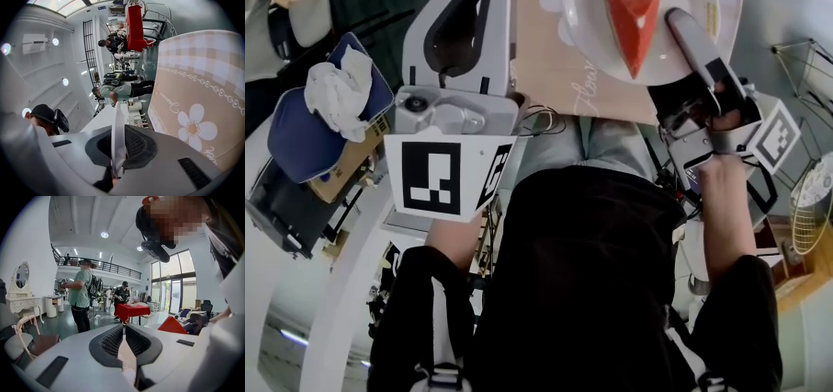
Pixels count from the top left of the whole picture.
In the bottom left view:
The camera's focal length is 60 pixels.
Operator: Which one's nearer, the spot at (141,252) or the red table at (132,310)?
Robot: red table at (132,310)
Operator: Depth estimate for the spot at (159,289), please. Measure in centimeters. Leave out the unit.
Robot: 424.8
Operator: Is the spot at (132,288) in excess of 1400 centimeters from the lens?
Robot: no
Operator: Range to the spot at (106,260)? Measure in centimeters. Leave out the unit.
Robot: 636.8
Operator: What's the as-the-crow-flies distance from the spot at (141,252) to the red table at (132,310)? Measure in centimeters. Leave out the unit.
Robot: 667.4
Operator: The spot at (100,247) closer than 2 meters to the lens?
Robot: no
